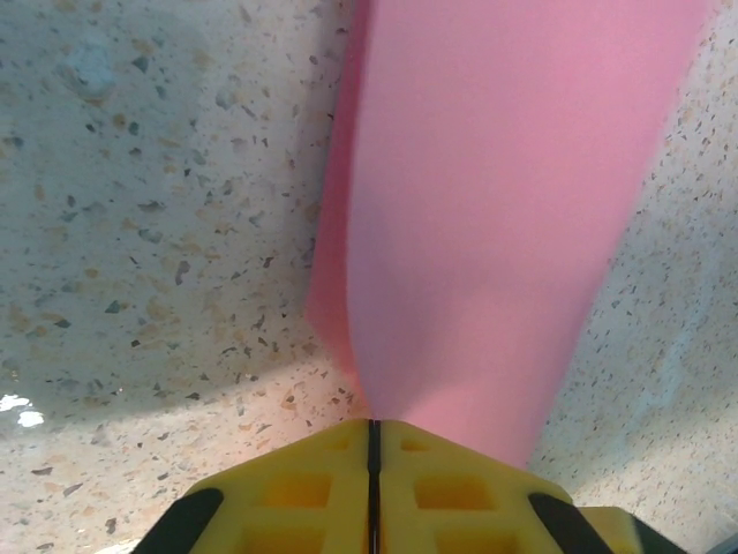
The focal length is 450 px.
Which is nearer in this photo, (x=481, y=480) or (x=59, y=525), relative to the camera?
(x=481, y=480)

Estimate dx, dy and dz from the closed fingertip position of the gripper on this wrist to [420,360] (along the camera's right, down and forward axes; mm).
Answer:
(13, -11, 31)

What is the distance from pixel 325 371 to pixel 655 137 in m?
0.12

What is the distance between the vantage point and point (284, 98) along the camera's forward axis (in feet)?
0.28

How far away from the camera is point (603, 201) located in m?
0.14

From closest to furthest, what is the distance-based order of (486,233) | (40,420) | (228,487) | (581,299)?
(228,487), (40,420), (486,233), (581,299)

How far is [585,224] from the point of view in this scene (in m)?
0.14

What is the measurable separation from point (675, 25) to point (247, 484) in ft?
0.52

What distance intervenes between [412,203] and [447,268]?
2.2cm

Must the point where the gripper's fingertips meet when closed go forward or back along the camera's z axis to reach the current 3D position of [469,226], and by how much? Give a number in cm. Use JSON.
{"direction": "forward", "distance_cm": 2.3}

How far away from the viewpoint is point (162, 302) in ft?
0.29

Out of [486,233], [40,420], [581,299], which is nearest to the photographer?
[40,420]

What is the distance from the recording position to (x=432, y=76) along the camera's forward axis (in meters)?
0.10

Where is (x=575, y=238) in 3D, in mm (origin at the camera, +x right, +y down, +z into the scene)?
(64, -12, 139)

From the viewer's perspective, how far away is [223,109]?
8.0 cm

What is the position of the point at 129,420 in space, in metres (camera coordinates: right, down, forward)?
(-0.050, 0.030, 0.093)

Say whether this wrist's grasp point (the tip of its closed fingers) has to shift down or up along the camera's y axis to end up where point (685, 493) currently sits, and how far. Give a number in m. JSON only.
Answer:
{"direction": "down", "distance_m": 0.098}

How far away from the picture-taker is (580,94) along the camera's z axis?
119mm

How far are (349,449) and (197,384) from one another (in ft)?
0.14

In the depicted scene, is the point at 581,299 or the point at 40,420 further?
the point at 581,299

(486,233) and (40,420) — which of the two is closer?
(40,420)

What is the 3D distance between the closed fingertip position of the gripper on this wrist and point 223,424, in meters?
0.04

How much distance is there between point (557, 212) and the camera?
13.1 cm

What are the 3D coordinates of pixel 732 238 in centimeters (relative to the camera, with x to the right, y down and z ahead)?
(15.2, -1.6, 18.6)

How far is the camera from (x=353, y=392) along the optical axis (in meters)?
0.12

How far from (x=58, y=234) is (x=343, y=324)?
60mm
